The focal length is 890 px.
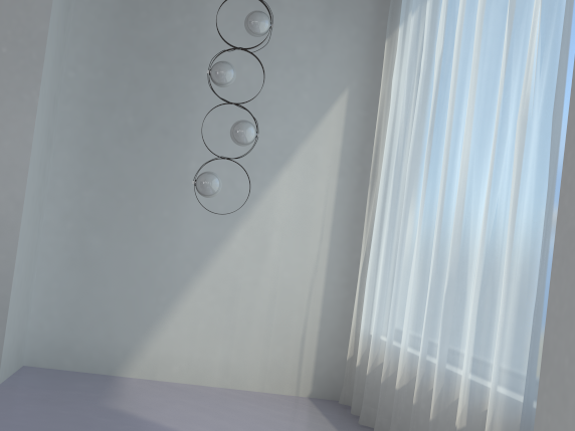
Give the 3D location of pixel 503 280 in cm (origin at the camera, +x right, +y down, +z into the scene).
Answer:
(80, 24, 334)

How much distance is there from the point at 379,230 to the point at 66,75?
233cm

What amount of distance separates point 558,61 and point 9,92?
3.14 m

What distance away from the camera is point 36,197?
215 inches

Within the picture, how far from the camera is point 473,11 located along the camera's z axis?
14.0 feet

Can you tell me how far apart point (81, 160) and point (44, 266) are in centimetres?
75

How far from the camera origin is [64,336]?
231 inches

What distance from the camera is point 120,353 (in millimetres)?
5924

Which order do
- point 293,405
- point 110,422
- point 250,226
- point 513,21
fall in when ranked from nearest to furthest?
point 513,21 → point 110,422 → point 293,405 → point 250,226

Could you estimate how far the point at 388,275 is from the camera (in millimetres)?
5155

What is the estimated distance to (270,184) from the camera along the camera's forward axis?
609 cm

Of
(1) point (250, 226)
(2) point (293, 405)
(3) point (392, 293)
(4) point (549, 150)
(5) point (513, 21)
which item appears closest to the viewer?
(4) point (549, 150)

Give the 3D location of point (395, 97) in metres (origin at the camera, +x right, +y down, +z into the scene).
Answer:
(0.67, -0.73, 5.54)

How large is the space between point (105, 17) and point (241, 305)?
2156mm

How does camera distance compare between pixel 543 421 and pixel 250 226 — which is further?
pixel 250 226

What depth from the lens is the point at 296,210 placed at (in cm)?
610

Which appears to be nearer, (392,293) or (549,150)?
(549,150)

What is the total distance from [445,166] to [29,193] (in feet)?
8.03

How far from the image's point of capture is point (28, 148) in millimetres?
5052

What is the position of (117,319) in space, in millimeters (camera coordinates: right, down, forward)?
(-1136, 697, 5926)

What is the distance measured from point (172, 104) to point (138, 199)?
2.23 feet

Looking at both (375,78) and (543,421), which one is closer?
(543,421)

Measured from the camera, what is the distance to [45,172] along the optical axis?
5.69 meters
